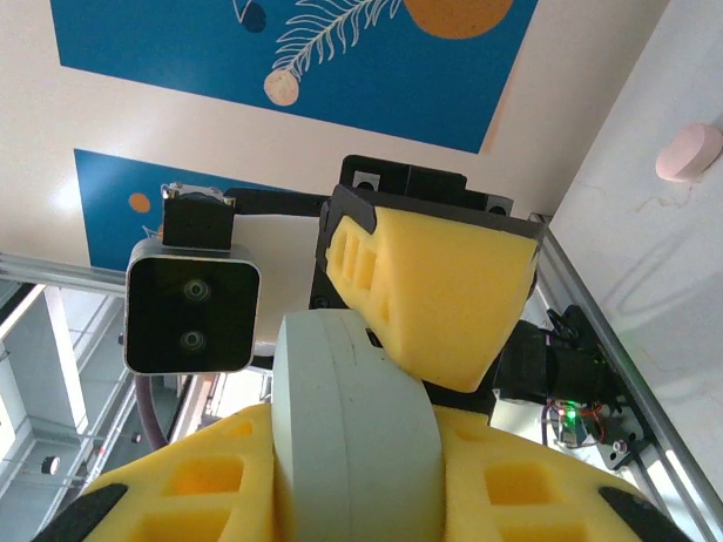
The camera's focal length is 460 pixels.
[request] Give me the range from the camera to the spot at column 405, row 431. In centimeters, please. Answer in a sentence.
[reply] The spot at column 405, row 431 is at a depth of 7.8 cm.
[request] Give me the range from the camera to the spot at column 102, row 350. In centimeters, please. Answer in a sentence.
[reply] The spot at column 102, row 350 is at a depth of 480.7 cm.
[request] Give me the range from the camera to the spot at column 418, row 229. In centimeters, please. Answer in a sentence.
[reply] The spot at column 418, row 229 is at a depth of 9.2 cm.
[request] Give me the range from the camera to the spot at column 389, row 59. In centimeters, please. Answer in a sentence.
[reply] The spot at column 389, row 59 is at a depth of 62.6 cm.
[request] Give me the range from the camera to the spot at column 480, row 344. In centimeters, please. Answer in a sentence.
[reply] The spot at column 480, row 344 is at a depth of 8.3 cm.
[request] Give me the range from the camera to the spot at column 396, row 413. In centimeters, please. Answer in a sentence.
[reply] The spot at column 396, row 413 is at a depth of 7.9 cm.
